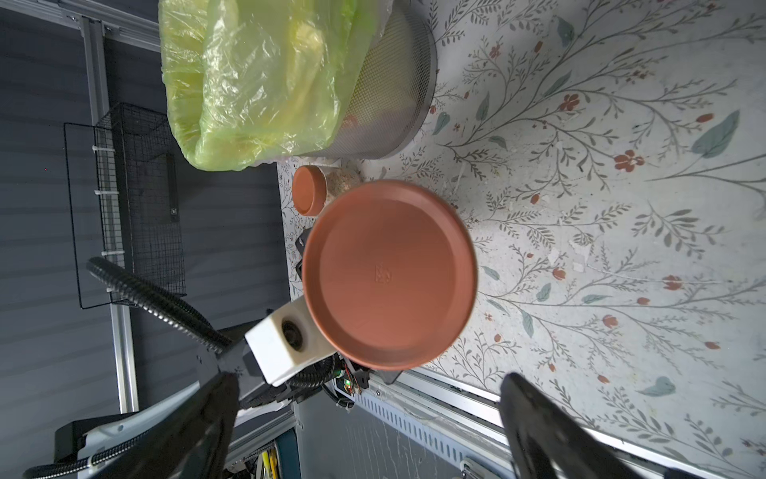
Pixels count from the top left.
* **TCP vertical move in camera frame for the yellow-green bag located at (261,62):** Up.
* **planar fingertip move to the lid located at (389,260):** 0.3 inches to the right and 1.0 inches up.
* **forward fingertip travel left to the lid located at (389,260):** 1.6 inches.
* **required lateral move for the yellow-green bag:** Left.
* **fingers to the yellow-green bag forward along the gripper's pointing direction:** 6.6 inches.
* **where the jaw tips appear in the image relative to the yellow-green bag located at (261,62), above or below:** Below.
